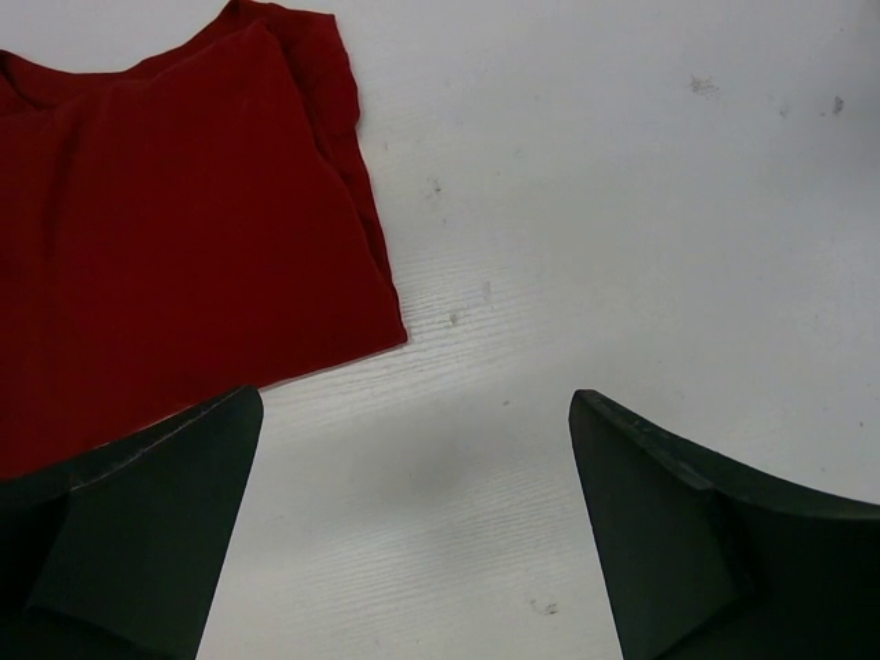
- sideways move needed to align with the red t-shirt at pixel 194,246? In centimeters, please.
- left by 13.3 centimeters
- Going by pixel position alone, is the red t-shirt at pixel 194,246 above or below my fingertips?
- above
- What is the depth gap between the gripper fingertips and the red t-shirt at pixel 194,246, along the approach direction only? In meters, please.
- 0.153 meters
